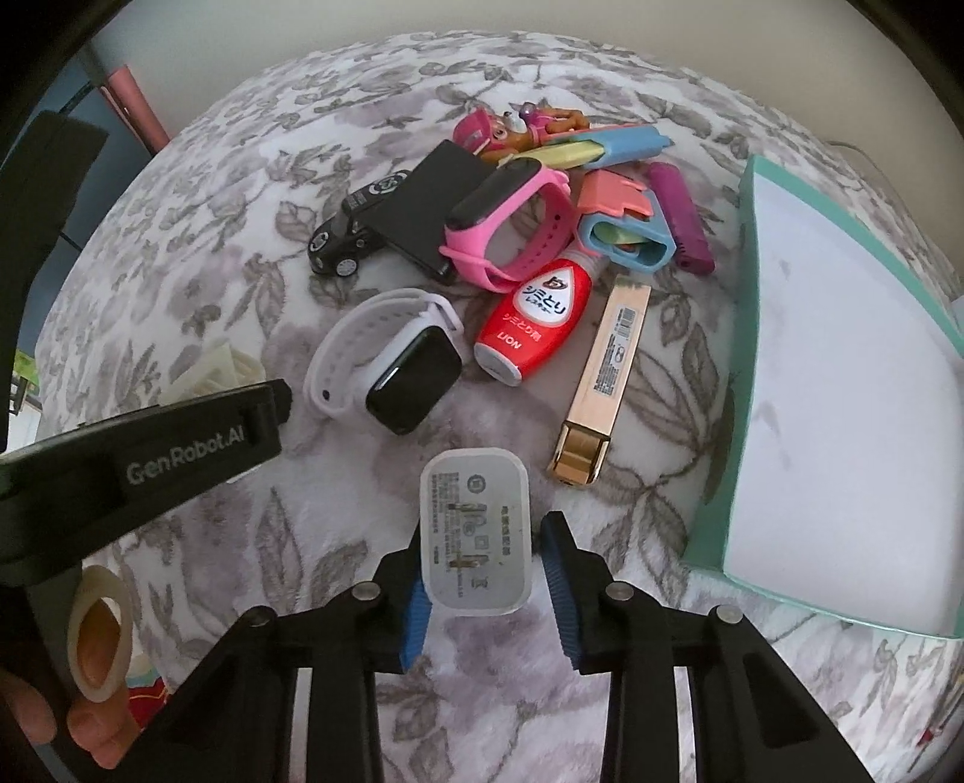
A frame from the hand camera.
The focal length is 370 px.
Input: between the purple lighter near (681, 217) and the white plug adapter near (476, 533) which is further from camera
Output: The purple lighter.
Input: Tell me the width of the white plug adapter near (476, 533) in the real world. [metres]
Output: 0.03 metres.
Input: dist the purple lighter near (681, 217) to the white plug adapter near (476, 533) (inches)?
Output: 7 inches.
